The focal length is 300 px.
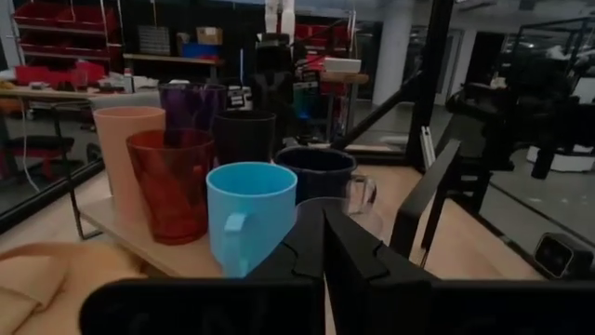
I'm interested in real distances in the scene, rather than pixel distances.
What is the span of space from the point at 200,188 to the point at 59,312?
0.554 ft

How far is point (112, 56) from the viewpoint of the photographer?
4.602 meters

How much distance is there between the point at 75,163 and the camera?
2800 millimetres

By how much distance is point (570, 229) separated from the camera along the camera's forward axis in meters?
2.399

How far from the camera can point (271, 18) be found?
2.382 meters

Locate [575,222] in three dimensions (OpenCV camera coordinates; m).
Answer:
(2.326, 0.443, 2.513)

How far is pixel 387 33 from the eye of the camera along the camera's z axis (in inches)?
216.42

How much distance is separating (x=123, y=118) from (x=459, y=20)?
20.713ft

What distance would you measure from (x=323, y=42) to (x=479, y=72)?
3.000m

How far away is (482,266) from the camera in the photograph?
404mm

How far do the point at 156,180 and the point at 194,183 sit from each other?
0.037 m

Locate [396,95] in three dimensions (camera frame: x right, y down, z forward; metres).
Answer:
(0.237, -0.183, 0.734)

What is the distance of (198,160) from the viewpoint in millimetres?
310

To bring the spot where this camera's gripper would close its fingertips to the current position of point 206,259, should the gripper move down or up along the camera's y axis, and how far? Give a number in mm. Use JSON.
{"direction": "down", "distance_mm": 75}

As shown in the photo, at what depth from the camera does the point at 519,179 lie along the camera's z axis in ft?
11.457

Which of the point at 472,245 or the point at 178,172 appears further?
the point at 472,245

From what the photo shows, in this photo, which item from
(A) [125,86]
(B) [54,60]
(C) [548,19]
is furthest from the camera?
(C) [548,19]

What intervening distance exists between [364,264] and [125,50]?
5735 millimetres

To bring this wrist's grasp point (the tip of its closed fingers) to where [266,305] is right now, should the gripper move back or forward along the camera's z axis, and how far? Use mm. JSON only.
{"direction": "back", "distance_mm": 75}

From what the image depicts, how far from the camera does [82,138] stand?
362.9cm

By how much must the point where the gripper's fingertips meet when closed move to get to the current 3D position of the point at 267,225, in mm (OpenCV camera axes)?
(-38, 29, 154)

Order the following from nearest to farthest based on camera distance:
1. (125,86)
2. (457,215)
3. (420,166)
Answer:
(457,215), (420,166), (125,86)

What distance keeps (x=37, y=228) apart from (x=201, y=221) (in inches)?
11.08

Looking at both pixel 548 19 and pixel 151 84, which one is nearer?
pixel 151 84

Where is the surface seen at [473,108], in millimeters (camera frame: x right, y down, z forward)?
(487, -173, 835)

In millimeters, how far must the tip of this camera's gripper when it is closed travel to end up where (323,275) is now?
49

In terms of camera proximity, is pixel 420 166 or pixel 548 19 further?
pixel 548 19
